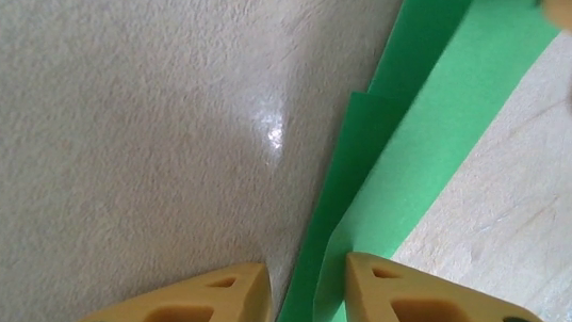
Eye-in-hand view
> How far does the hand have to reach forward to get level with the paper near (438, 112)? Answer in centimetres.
1.3 centimetres from the fingertips.
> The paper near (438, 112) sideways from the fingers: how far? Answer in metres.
I'd say 0.030 metres right.
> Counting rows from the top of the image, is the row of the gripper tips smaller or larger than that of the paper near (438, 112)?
The row number is larger for the gripper tips.
